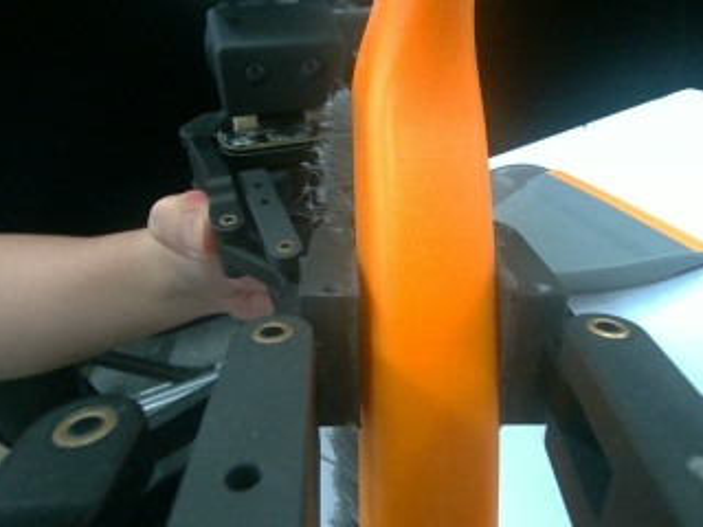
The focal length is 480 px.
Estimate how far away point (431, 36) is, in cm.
7.9
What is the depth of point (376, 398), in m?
0.08
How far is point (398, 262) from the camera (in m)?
0.07
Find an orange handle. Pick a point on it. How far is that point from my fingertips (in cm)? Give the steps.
Where the fingertips would meet: at (414, 291), depth ≈ 11.2 cm
Orange handle: at (425, 222), depth ≈ 7.5 cm
Forward = object depth - fingertip depth = 7.5 - 11.2 = -3.7 cm
Right of the fingertips ≈ -0.1 cm
Down from the fingertips ≈ -1.3 cm
Distance = √(forward² + right² + down²) = √((-3.7)² + (-0.1)² + (-1.3)²) = 3.9 cm
